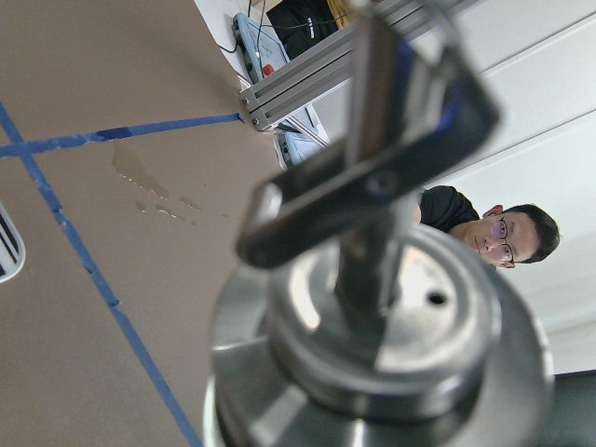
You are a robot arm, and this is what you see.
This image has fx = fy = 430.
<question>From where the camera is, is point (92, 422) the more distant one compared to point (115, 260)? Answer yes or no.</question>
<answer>no</answer>
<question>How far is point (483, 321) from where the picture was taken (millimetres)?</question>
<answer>121 mm</answer>
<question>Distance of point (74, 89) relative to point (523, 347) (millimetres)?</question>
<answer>386 mm</answer>
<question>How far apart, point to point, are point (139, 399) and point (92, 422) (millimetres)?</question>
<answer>38 mm</answer>
